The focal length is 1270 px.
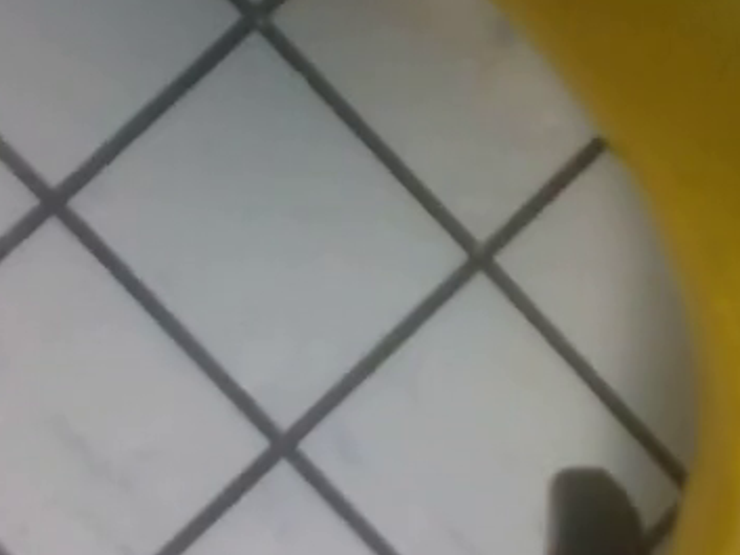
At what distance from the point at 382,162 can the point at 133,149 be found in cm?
3.5

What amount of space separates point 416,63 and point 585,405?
5.4cm

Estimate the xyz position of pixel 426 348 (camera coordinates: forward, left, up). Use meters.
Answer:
(0.181, -0.008, -0.010)

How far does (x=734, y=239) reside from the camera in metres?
0.15

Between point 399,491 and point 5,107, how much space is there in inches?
3.00

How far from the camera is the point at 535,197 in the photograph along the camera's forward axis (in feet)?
0.59

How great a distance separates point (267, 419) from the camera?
179 mm

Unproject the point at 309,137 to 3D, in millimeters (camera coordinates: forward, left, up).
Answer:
(181, 9, 20)

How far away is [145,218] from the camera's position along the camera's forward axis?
178 millimetres

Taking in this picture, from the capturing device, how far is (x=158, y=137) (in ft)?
0.59

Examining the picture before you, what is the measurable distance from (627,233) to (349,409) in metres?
0.05

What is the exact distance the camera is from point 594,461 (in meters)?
0.18

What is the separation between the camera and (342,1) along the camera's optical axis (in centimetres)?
18.1

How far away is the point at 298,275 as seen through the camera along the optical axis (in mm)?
180

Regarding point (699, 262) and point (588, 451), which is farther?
point (588, 451)

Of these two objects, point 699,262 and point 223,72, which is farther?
point 223,72

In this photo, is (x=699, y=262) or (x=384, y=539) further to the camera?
(x=384, y=539)

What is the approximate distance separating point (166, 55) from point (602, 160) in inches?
2.48

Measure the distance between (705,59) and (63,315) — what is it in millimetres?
91

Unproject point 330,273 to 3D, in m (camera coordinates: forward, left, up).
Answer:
(0.180, 0.006, 0.001)

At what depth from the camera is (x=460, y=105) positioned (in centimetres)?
18.2
